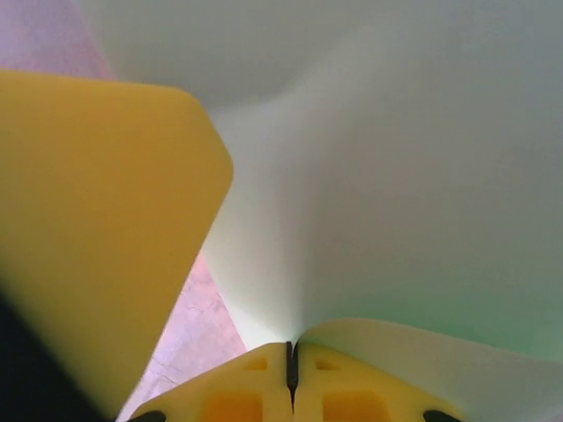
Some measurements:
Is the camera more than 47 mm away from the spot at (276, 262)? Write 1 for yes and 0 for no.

1

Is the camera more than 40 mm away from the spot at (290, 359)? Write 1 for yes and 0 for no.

1

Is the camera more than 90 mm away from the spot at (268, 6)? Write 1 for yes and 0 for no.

0

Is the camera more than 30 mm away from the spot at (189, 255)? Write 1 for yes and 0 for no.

1

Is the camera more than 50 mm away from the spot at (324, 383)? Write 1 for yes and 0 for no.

1

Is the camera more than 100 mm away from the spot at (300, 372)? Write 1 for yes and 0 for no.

0

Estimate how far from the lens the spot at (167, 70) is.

83 mm

